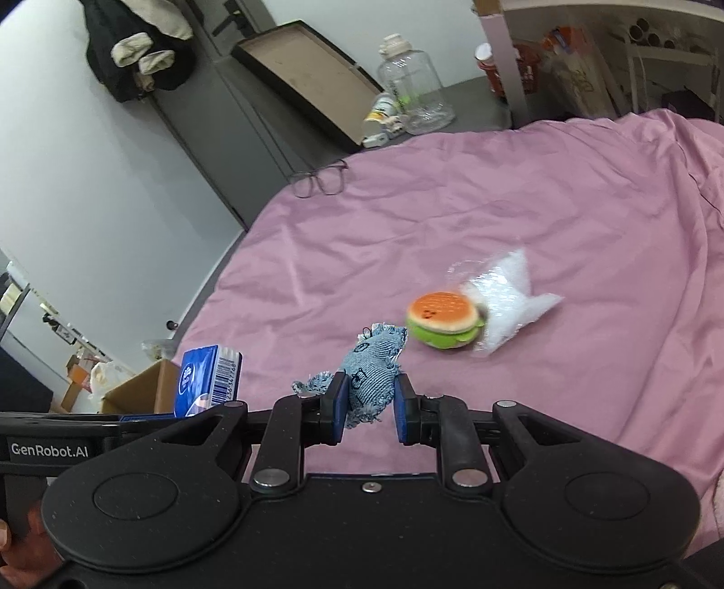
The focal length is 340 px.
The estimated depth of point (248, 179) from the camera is 1.42m.
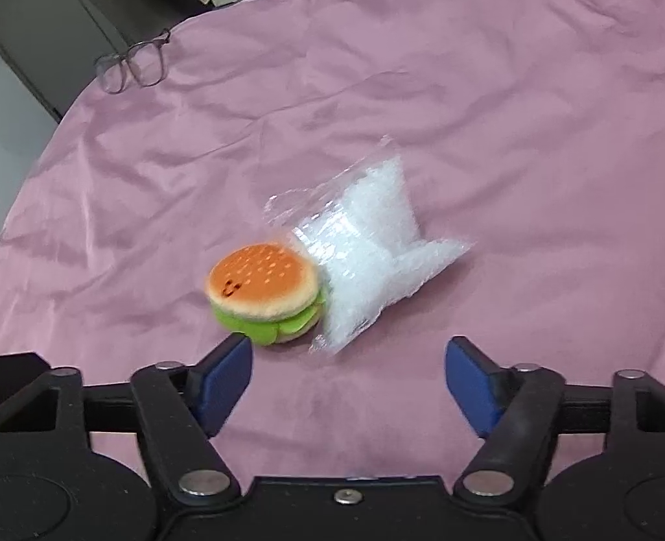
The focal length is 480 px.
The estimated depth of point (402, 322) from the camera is 0.21m.
